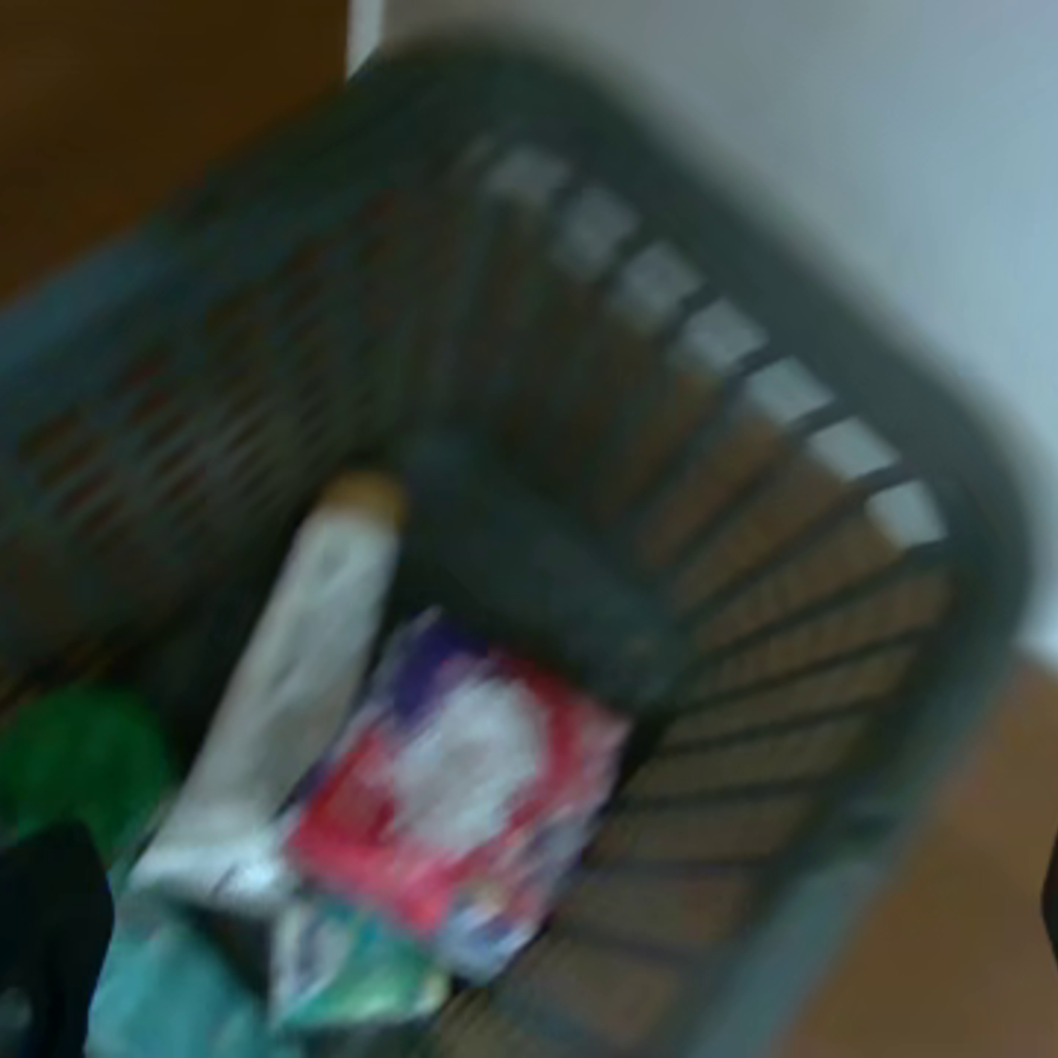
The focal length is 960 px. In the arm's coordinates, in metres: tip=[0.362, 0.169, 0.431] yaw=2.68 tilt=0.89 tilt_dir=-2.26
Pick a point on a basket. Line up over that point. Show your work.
Basket: at (454, 292)
Spot straight below the gripper: (359, 917)
Gap right in the picture ≈ 0.012 m
Gap up in the picture ≈ 0.279 m
Picture right, in the arm's axes = (cos(yaw), sin(yaw)) = (cos(2.68), sin(2.68)) = (-0.895, 0.445)
Picture up, in the arm's axes = (-sin(yaw), cos(yaw)) = (-0.445, -0.895)
Move = gap right · picture right + gap up · picture up = 0.012 · (-0.895, 0.445) + 0.279 · (-0.445, -0.895) = (-0.135, -0.244) m
Target = tip + move = (0.362, 0.169) + (-0.135, -0.244) = (0.227, -0.075) m
Length of the move = √((-0.135)² + (-0.244)²) = 0.279 m
Lined up before moving (within 0.02 m)? 0.279 ≥ 0.02, so no
